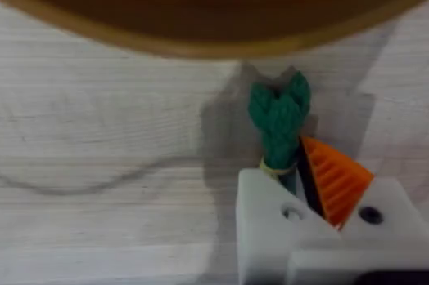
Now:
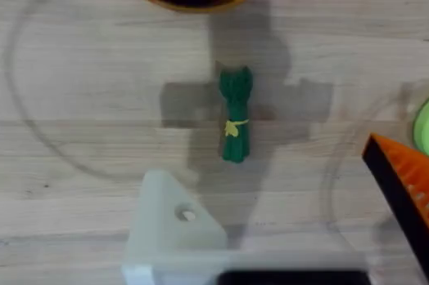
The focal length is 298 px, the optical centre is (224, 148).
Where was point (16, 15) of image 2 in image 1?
out of view
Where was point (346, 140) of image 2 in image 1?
out of view
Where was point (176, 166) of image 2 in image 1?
[171, 214]
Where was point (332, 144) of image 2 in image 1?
[411, 187]
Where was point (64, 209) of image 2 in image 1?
[7, 264]
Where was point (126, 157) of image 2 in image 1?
[93, 201]
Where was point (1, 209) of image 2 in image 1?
out of view
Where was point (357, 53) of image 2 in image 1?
out of view
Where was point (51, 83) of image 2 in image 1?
out of view
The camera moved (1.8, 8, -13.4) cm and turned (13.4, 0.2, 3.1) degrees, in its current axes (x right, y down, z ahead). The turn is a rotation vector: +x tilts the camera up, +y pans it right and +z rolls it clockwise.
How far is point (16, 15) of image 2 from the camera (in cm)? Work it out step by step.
Match in image 1: out of view, so can't triangulate
Depth ≈ 27.7 cm
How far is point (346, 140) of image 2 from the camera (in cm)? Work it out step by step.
Match in image 1: out of view, so can't triangulate
Depth ≈ 35.2 cm
